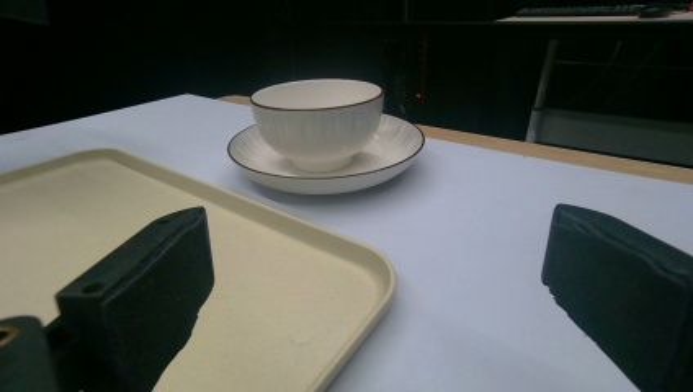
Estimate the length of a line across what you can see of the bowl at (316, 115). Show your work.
Real size ≈ 10.0 cm
Opposite edges: (257, 124), (378, 124)
Size in pixels = 378 - 257 = 121 px
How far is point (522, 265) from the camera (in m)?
0.214
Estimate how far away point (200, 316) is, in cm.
18.3
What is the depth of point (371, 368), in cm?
15.7
